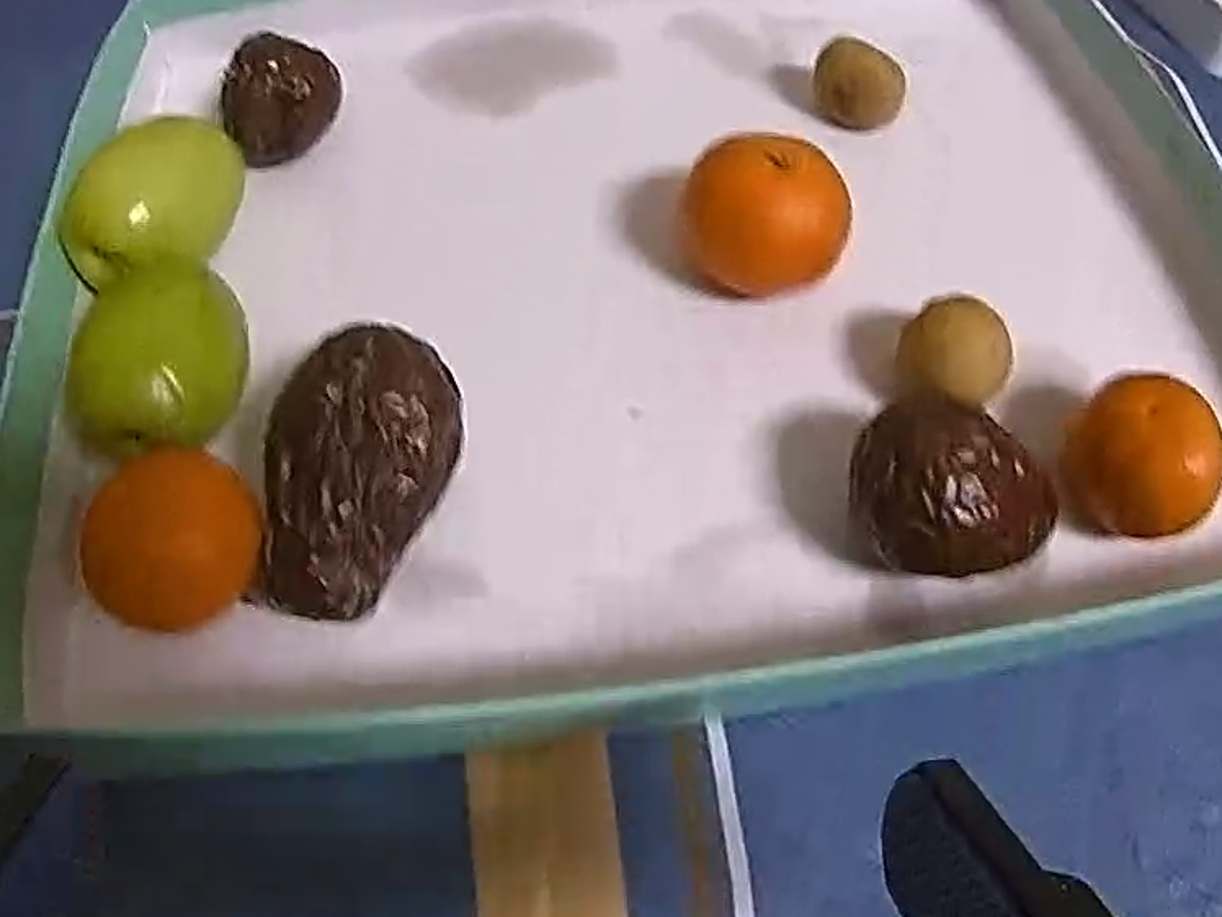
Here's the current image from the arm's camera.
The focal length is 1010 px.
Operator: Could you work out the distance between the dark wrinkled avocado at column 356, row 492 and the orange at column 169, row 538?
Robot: 35 mm
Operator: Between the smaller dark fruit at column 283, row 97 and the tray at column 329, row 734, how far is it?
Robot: 163 mm
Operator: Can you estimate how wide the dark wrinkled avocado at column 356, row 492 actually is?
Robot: 34 mm
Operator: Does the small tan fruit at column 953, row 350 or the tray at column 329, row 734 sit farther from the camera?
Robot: the small tan fruit
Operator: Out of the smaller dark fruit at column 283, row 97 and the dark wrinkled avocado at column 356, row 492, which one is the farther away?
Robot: the smaller dark fruit
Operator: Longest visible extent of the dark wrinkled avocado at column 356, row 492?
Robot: 56 mm
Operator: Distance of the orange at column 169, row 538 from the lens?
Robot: 171 mm
